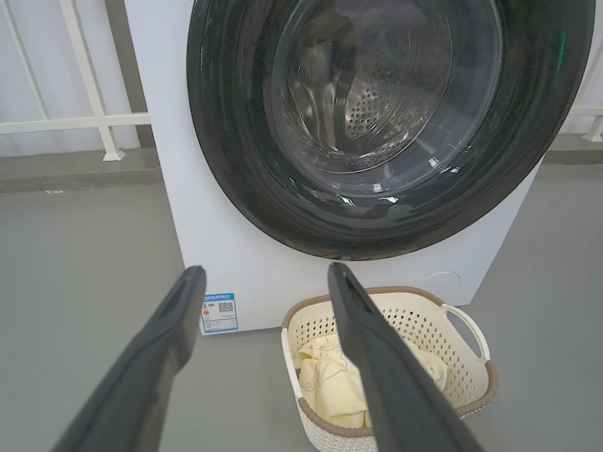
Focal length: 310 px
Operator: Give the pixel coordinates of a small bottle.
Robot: I can't answer that: there isn't a small bottle in the photo.
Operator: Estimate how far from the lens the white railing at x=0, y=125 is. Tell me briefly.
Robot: Around 37.2 inches.
